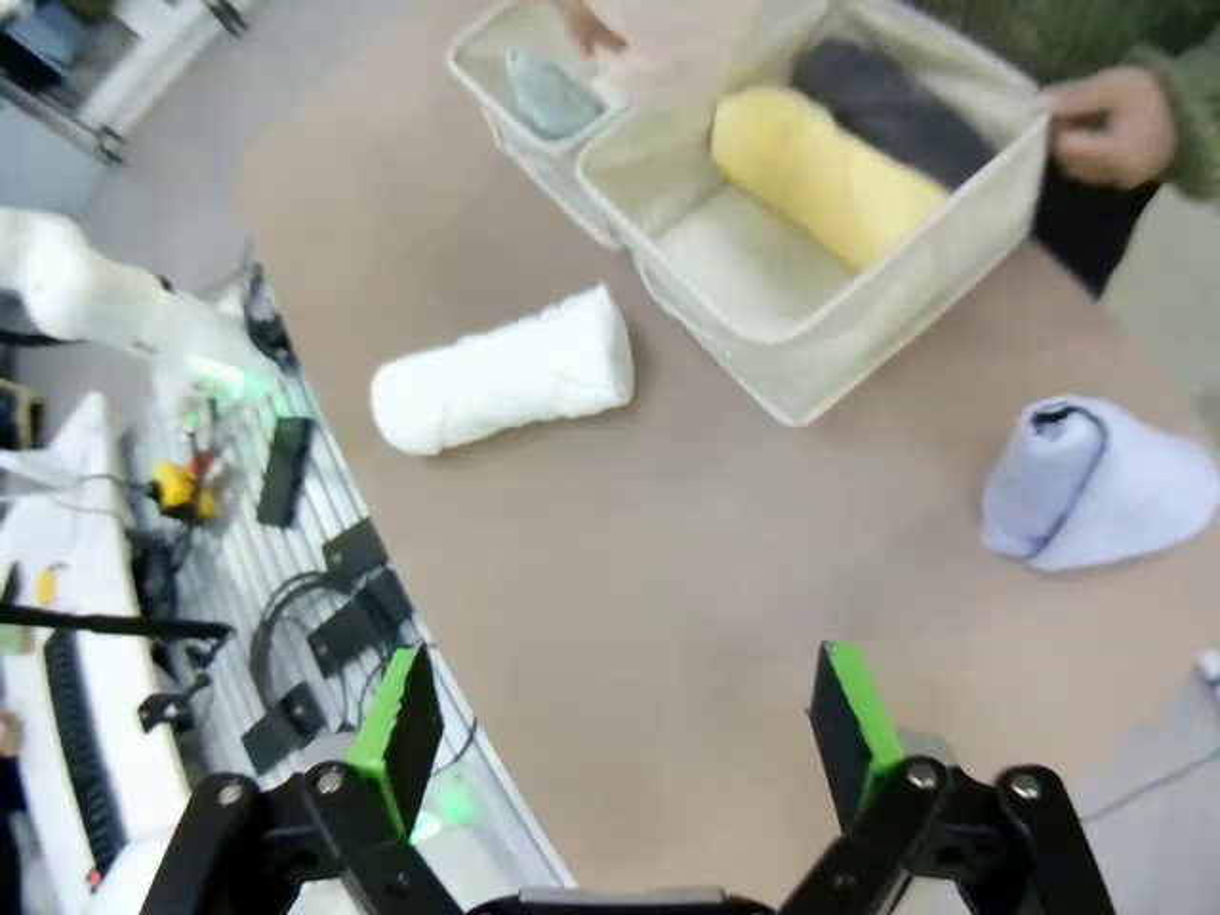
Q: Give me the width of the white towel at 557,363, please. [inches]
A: 3.0 in
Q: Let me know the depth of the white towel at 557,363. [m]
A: 0.495 m
